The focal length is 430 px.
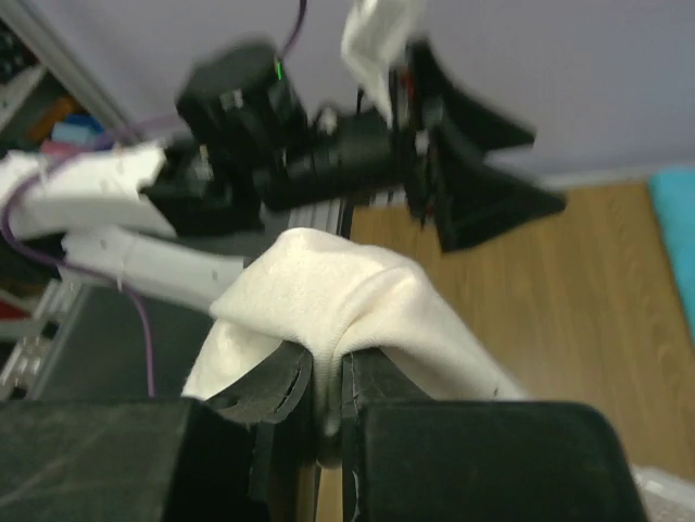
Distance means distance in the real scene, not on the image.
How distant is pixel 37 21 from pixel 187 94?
455 mm

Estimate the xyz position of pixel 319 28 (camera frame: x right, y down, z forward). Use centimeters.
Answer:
(-3.7, -29.0, 52.6)

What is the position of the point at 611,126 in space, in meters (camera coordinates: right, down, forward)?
(0.357, -0.187, 0.578)

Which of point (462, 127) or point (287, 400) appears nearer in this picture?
point (287, 400)

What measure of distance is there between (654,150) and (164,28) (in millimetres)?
685

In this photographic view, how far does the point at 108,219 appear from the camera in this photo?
14.52 inches

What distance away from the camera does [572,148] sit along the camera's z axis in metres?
0.616

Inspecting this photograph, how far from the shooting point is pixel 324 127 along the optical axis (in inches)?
11.42

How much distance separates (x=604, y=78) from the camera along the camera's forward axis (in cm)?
52.7

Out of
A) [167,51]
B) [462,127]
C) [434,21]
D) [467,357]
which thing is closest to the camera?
[467,357]

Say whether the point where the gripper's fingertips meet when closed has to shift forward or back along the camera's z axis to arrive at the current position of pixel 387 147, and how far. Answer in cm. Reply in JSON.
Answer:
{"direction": "forward", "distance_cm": 12.9}

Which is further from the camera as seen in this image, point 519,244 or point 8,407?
point 519,244

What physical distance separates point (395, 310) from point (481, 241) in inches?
7.56

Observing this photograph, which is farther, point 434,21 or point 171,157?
point 434,21

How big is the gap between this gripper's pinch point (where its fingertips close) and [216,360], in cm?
4.1

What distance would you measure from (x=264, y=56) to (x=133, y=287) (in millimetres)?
334

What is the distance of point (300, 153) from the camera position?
0.284 meters

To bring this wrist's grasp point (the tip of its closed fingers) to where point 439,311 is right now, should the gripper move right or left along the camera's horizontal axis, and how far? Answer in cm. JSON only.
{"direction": "right", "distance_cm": 3.1}

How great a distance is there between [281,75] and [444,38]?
13.58 inches

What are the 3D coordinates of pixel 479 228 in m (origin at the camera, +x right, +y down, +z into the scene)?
(0.085, -0.023, 0.280)

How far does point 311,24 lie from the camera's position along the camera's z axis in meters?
0.522

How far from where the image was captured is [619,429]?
1.492 feet

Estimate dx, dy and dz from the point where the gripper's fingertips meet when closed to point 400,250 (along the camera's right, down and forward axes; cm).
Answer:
(8.4, -4.0, 52.4)

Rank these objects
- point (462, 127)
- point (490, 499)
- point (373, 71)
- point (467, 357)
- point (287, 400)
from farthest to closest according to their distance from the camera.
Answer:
point (462, 127)
point (373, 71)
point (467, 357)
point (287, 400)
point (490, 499)

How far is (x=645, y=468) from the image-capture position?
1.389 feet

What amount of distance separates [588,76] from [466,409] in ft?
2.039

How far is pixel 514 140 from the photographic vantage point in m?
0.332
